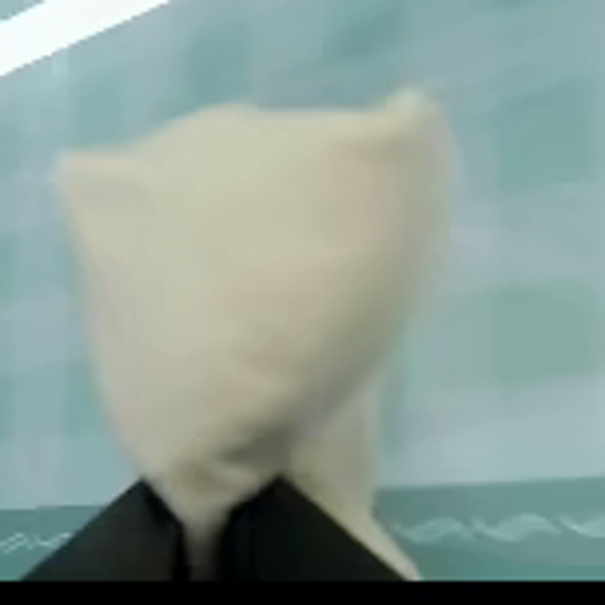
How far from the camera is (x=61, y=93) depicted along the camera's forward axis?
19.95 inches

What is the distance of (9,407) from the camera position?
1.626 feet

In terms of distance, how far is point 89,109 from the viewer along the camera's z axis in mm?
495

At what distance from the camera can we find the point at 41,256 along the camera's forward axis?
0.498 metres

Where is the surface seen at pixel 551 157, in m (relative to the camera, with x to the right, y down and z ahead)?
(0.098, -0.058, 0.374)

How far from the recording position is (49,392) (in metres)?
0.483

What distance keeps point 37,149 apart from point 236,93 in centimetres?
13.5

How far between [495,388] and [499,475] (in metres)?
0.035

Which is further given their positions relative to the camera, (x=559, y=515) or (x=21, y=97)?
(x=21, y=97)

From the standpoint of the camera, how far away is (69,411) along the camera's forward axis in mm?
475

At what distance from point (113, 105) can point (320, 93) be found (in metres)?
0.126

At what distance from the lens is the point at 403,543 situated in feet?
1.292

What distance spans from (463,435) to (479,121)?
0.428 ft

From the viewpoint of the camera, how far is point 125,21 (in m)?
0.489

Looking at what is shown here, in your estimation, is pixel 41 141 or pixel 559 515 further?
pixel 41 141

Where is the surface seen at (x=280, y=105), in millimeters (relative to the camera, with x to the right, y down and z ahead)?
(-11, -94, 436)

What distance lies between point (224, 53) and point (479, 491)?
242 mm

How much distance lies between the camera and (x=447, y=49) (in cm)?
39.9

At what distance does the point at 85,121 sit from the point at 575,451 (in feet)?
0.995

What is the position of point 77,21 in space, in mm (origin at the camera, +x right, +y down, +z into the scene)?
(-127, -160, 507)
